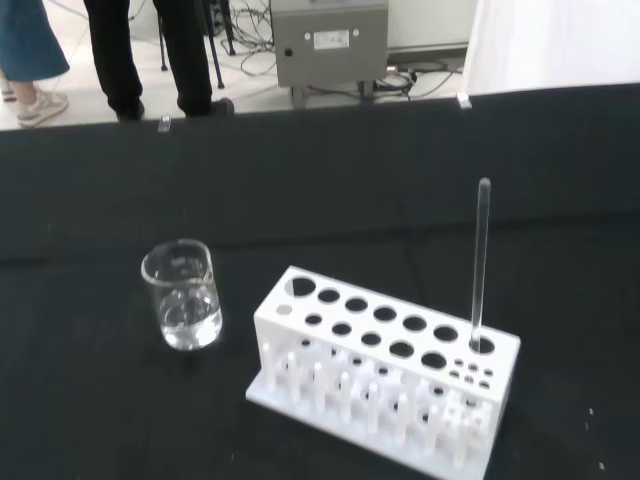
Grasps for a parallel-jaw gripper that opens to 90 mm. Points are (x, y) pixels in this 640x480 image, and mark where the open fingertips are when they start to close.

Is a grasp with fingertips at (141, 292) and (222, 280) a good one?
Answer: Yes

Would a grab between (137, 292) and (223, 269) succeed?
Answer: Yes

